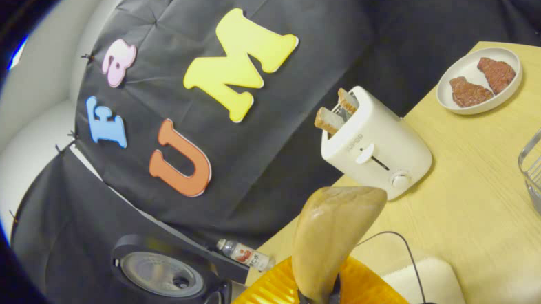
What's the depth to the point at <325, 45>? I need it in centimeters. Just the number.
54.7
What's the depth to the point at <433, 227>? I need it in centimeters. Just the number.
23.6
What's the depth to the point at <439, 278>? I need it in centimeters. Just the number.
16.2
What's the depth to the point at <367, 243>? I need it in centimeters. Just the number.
34.5
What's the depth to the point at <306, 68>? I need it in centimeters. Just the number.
59.3
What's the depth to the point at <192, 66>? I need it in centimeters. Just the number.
65.3
